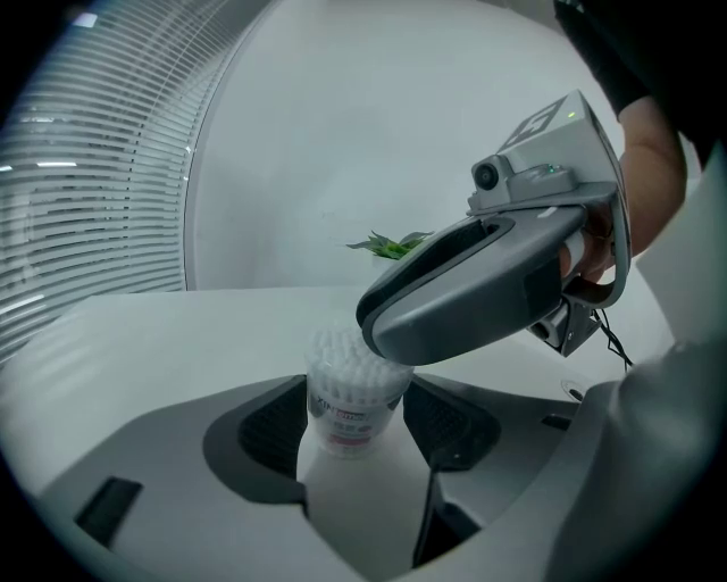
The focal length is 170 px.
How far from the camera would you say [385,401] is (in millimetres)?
72

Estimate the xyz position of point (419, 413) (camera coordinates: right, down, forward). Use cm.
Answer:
(3.0, 6.5, 7.6)

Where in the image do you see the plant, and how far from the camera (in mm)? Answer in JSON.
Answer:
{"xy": [392, 244], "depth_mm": 324}

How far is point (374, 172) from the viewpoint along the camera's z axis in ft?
1.600

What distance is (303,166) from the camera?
0.525 meters

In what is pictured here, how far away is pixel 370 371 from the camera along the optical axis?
7.1 centimetres

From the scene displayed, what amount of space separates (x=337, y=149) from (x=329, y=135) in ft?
0.225

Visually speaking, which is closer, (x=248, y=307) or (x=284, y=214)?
(x=248, y=307)

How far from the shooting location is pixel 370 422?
0.075 meters

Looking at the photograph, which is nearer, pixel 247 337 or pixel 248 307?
pixel 247 337

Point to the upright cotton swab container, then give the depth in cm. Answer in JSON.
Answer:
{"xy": [348, 392], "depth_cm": 6.8}

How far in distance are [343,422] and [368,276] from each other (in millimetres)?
511

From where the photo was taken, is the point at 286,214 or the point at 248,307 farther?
the point at 286,214

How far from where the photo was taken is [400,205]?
0.498 m

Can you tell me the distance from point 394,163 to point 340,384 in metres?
0.609

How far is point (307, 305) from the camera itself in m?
0.320

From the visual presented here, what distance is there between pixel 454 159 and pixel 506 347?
54.7cm

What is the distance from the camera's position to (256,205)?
574mm

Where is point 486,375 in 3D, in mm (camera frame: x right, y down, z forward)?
(179, 124, 201)
